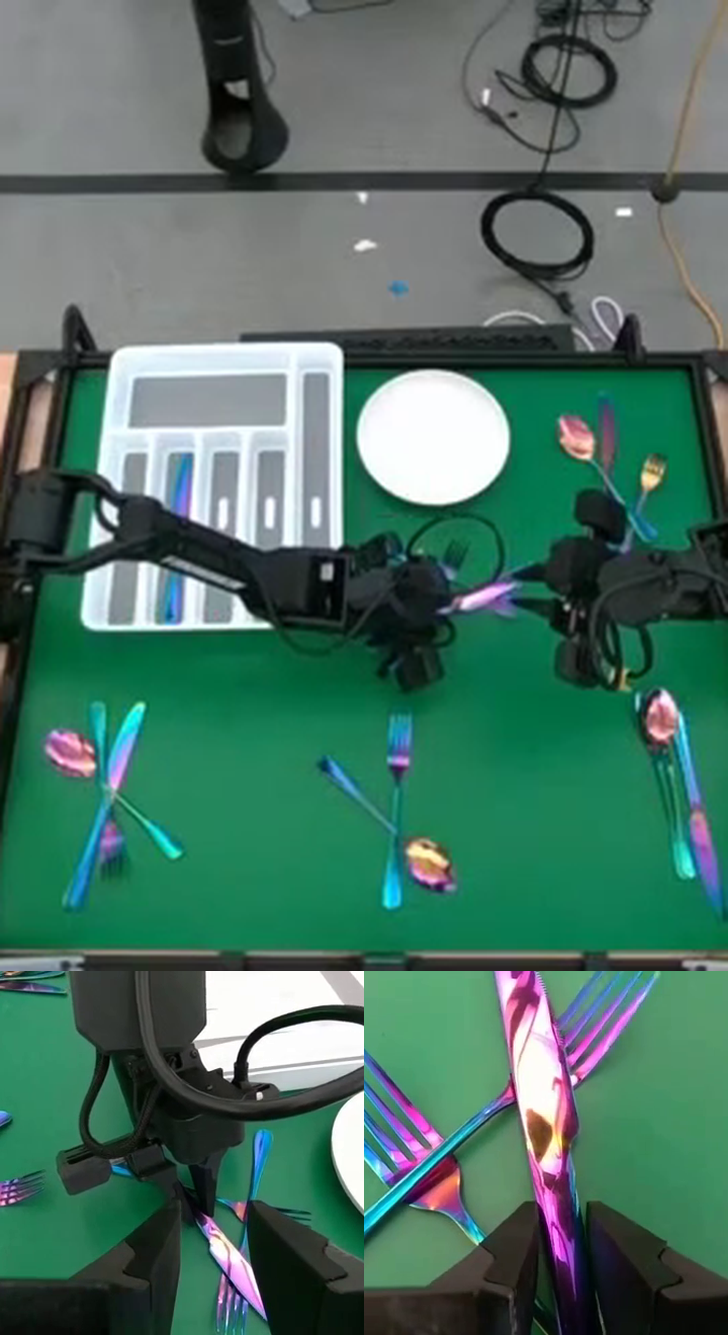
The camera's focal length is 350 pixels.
How far away does the point at (595,1275) sit from the point where this was shot?
It's about 94 millimetres away.

How far away does the iridescent purple knife located at (538,1102) sit from the point where this was shot?
It's about 102 millimetres away.

How far away does the point at (562,1269) sit from the point where this was shot?
It's about 88 millimetres away.

